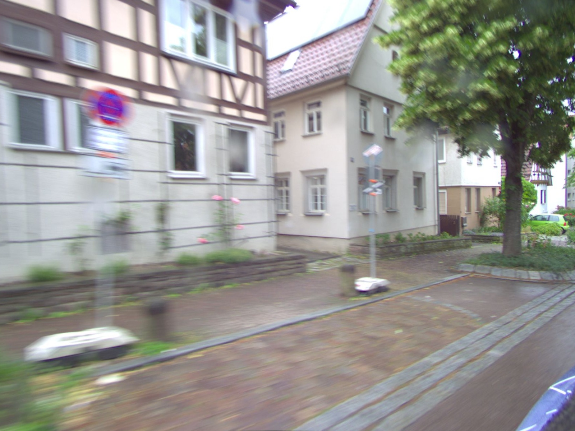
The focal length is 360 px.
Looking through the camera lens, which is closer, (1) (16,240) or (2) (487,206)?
(1) (16,240)

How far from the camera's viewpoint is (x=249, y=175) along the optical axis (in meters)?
8.61

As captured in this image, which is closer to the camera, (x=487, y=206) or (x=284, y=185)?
(x=284, y=185)

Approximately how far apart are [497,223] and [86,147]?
21123 mm

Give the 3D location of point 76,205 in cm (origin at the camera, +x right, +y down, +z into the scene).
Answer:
(-343, -15, 567)

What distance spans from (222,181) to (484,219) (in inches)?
720

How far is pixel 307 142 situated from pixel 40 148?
8.33 m

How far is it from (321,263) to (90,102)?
7.36 meters

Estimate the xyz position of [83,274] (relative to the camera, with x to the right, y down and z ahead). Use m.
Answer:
(-3.17, 0.88, 5.43)

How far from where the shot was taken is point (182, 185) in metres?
7.07

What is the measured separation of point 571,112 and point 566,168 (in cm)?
3883

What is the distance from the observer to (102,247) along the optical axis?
19.5 feet

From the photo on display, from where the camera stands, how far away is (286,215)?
13111 mm

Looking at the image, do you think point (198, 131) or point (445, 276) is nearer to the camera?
point (198, 131)

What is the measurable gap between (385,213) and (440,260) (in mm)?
2815

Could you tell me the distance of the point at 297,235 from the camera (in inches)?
505

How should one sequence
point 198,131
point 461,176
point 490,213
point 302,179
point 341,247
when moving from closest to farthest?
point 198,131 < point 341,247 < point 302,179 < point 461,176 < point 490,213

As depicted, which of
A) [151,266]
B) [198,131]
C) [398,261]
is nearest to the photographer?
[151,266]

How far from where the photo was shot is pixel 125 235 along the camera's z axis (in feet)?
20.1

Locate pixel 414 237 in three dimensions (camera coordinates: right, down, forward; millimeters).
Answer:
(4607, 778, 13165)

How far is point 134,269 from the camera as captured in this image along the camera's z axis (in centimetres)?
605

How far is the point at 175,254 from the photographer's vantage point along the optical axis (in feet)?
22.8

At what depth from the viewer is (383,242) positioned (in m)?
12.3
